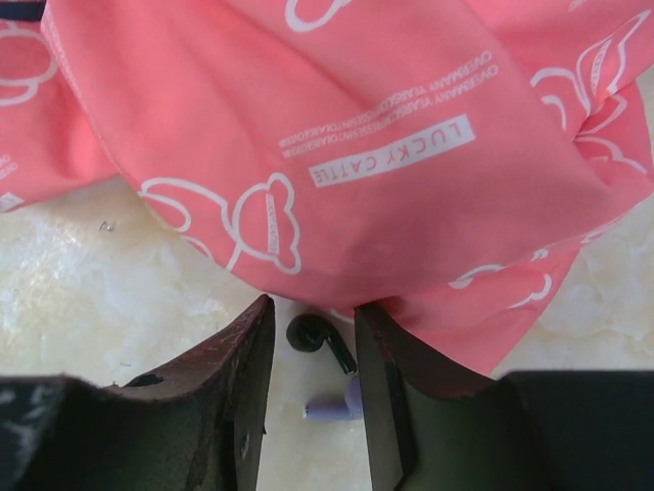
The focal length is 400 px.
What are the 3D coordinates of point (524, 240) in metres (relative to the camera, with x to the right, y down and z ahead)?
(0.047, -0.002, 0.095)

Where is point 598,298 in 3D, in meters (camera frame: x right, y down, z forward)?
(0.118, 0.022, 0.173)

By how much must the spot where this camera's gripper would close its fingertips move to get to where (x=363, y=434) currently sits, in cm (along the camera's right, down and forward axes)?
(1.9, 5.6, 1.6)

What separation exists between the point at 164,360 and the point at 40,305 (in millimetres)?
54

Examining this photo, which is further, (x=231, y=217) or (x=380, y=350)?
(x=231, y=217)

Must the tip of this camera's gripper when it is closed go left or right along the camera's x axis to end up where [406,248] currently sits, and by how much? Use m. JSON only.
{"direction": "right", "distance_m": 0.024}

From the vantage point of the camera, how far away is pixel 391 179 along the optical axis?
0.293 ft

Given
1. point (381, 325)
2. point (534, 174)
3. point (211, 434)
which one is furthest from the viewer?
point (381, 325)

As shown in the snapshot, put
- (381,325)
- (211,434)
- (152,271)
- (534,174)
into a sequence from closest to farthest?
(211,434) → (534,174) → (381,325) → (152,271)

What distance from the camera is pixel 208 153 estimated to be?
11.9 centimetres

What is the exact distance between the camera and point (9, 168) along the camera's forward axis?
12.7 centimetres

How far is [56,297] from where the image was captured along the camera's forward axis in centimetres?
16.0

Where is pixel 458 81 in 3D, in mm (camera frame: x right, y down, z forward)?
(25, -32, 77)

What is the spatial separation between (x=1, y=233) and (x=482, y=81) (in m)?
0.183

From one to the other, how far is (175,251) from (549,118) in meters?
0.138

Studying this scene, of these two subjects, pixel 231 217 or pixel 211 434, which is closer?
pixel 211 434

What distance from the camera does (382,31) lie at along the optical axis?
0.081 metres

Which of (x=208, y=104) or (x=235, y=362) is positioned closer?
(x=235, y=362)

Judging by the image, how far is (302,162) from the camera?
0.333ft

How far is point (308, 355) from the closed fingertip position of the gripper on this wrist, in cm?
2.8

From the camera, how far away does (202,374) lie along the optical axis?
0.252 ft

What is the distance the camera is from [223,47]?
0.105 metres

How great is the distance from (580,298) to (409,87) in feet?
0.467

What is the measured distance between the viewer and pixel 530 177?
0.082 metres

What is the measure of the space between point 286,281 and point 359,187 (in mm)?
44

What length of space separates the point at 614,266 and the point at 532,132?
0.435 ft

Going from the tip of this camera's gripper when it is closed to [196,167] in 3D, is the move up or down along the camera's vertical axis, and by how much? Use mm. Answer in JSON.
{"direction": "up", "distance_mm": 45}
